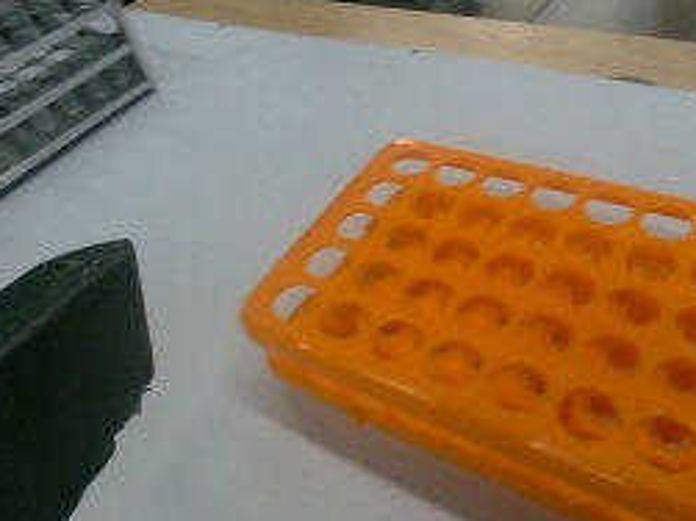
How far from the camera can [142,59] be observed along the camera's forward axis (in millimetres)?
460

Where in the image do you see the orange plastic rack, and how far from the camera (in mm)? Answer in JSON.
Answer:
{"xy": [536, 333], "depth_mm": 199}

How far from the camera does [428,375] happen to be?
19.5 cm

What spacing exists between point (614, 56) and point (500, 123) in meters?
0.14

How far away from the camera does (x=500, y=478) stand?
7.84 inches

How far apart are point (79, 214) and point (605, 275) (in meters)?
0.31

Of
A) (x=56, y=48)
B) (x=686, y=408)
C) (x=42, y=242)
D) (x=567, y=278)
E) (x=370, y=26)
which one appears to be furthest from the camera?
(x=370, y=26)

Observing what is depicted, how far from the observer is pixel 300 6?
600 millimetres

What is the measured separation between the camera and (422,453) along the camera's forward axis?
0.748 feet

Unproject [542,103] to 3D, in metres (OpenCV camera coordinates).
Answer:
(0.123, -0.099, 0.371)

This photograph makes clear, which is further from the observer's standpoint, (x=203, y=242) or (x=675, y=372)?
(x=203, y=242)

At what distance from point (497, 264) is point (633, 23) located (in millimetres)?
1880

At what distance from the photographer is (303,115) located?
0.42 metres

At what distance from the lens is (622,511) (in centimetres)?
16.8

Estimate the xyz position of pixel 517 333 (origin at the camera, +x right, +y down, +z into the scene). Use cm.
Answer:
(5.7, 2.5, 19.8)

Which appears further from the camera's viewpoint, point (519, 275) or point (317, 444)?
point (317, 444)

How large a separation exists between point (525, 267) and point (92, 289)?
0.17 meters

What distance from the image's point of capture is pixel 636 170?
0.31m
